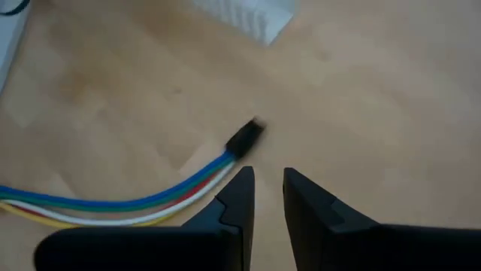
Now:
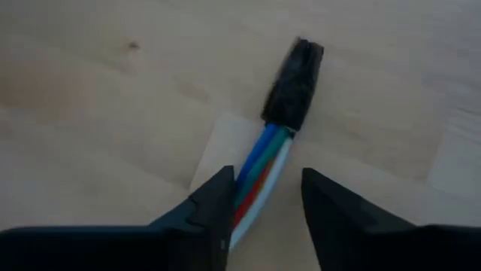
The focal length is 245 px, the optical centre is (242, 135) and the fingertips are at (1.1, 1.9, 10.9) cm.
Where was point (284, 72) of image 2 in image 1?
[241, 130]
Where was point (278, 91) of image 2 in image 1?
[237, 137]
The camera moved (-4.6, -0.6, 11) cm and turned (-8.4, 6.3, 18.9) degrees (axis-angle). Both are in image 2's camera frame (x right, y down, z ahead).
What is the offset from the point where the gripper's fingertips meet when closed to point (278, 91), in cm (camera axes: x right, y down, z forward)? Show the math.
In image 1: (237, 137)
Lens distortion: small
With the camera's turn undone = (237, 137) rotated by (8.4, -6.3, -18.9) degrees = (205, 107)
Shift in x = 205 - 278 = -73 px
Pixels from centre = 205 - 242 = -37 px
Depth = (focal length · move right - pixels from centre · move ahead) / shift = (245 · (-4.6) - (-37) · 11) / (-73) = (-1127 - (-407)) / (-73) = -720 / (-73) = 9.9 cm
Right of the camera = (x - centre x) · depth / focal length = (278 - 242) · 9.9 / 245 = 1.5 cm
Down from the camera = (y - centre y) · depth / focal length = (91 - 135) · 9.9 / 245 = -1.8 cm
From the fingertips = (right, down, depth) - fingertips = (1.5, -1.8, 9.9) - (1.1, 1.9, 10.9) = (0.4, -3.7, -1.0) cm
Between the fingers? no
